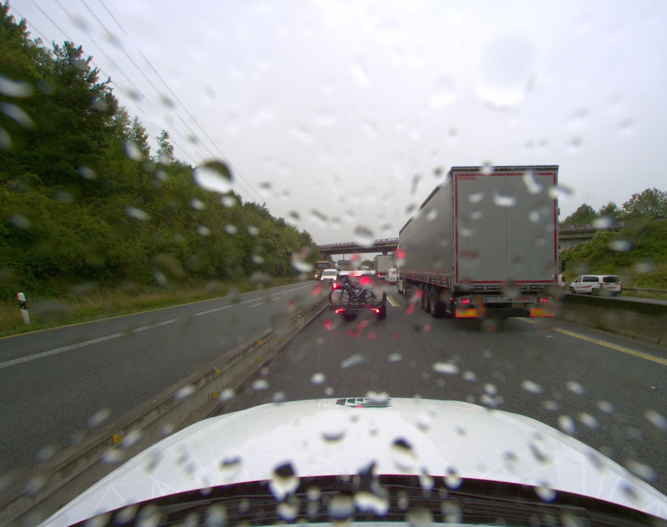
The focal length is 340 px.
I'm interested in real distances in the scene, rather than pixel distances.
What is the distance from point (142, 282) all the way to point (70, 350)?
14.3 meters

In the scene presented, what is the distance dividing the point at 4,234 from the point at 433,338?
15.5 m

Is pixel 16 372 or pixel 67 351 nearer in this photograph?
pixel 16 372

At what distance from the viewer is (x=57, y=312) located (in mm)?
11700

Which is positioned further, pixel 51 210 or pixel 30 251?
pixel 51 210

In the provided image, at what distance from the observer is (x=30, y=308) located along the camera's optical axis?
1272 centimetres

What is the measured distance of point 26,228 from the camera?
542 inches

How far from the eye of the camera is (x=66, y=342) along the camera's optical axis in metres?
7.97

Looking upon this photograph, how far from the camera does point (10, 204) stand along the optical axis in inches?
544

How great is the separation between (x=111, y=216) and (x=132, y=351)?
54.6 ft

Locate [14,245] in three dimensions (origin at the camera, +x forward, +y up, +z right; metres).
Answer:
(13.91, 0.65, -12.13)

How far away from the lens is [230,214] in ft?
145

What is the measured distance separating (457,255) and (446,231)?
62 cm

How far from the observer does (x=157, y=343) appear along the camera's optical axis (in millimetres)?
7537

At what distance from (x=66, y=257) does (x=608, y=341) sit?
60.7 feet

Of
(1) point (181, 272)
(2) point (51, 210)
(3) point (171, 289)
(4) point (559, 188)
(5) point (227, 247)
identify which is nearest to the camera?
(4) point (559, 188)

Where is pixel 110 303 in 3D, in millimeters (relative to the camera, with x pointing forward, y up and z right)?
(14300, -1621, -8932)

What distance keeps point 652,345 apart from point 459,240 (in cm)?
422

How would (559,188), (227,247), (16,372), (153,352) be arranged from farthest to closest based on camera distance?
(227,247)
(559,188)
(153,352)
(16,372)

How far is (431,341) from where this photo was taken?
7765mm

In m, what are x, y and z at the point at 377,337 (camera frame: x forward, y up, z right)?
(7.59, -1.66, 1.04)

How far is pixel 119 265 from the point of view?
60.1 ft
